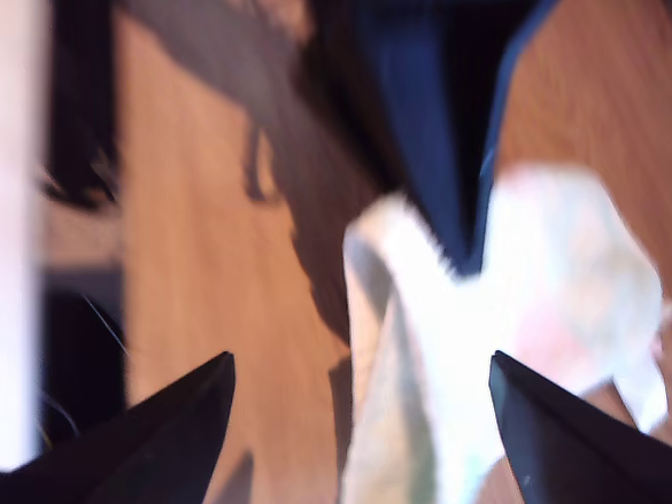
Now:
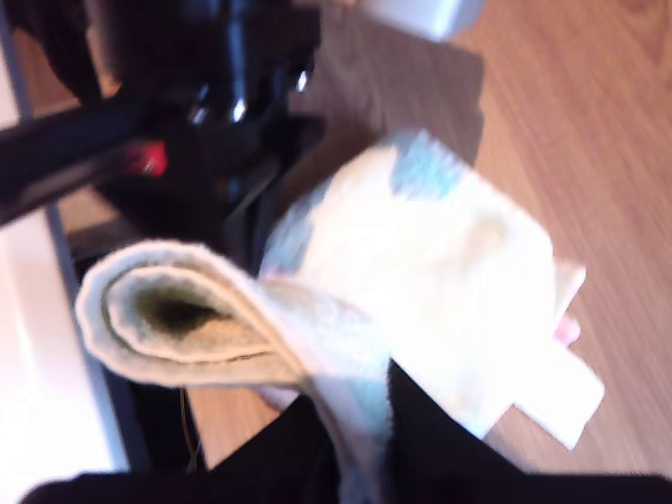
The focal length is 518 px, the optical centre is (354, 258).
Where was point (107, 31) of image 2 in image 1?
moved
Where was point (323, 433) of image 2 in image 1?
on the gripper
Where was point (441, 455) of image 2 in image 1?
on the gripper
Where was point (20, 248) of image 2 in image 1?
[17, 209]
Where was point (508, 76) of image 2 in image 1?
hidden
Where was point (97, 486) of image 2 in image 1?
on the gripper
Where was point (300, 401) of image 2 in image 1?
on the gripper
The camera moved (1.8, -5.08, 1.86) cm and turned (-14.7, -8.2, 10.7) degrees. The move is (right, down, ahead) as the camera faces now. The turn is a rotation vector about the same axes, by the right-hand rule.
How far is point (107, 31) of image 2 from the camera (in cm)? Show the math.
Match in image 1: it moved, so can't triangulate
Depth ≈ 13.6 cm
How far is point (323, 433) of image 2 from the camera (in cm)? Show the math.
Match in image 1: it moves with the camera, so can't triangulate
Depth ≈ 9.0 cm
